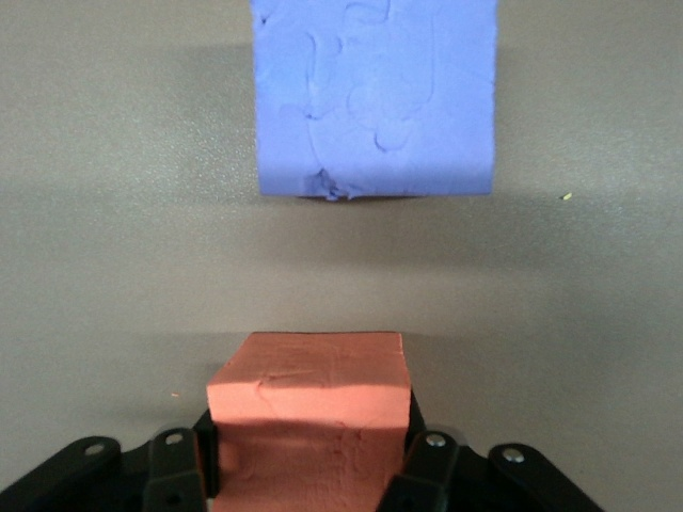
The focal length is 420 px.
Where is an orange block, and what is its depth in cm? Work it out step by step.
Location: (310, 408)
Edges: (216, 422), (408, 422)
Apparent size = 408 - 216 = 192 px
Real size ~ 5.7 cm
Depth = focal length * real size / apparent size = 420 * 5.7 / 192 = 12.5 cm
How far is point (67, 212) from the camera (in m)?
0.167
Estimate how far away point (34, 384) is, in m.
0.179
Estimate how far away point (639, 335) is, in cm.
17.6
